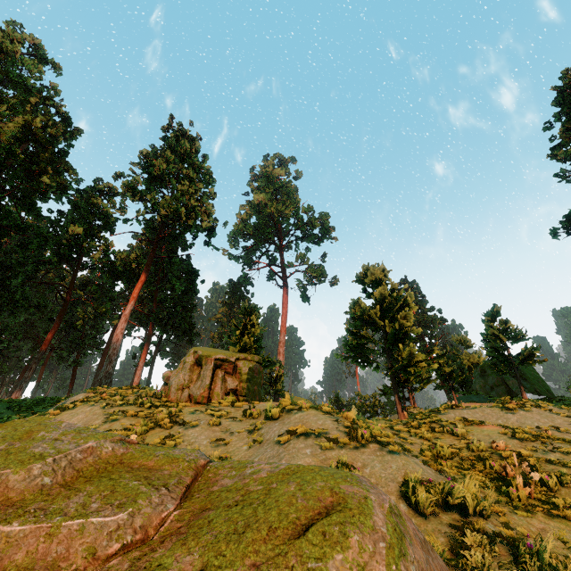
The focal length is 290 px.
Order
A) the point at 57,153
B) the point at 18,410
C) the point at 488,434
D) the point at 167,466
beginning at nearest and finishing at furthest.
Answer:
the point at 167,466
the point at 488,434
the point at 18,410
the point at 57,153

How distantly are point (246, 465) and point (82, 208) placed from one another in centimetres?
3679

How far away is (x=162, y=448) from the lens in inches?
124

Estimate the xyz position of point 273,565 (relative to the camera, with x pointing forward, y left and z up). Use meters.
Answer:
(1.66, 0.07, -1.62)

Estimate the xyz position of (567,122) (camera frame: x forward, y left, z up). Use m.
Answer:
(19.89, -19.67, 11.34)

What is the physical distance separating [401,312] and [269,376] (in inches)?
1043

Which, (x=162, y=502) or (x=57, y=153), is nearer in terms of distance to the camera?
(x=162, y=502)

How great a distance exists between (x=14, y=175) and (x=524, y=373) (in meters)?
45.6

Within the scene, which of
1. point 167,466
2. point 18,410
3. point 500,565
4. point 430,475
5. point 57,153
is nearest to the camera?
point 167,466

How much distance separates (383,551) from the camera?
69.9 inches

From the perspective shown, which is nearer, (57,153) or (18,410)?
(18,410)

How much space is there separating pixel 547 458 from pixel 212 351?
12415 mm

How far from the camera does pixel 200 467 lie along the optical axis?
2871 millimetres

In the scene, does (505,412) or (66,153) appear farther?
(66,153)

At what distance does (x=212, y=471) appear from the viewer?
9.23ft

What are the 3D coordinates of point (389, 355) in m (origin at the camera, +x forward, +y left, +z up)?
(18.31, -6.67, -4.49)

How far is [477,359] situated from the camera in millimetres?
38594

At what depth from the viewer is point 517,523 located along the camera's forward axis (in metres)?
5.40

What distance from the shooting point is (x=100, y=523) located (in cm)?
203

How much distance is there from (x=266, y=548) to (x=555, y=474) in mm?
9359

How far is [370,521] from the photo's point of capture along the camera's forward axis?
1.92m

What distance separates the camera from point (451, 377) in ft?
64.7

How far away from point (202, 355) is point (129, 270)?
84.6 ft
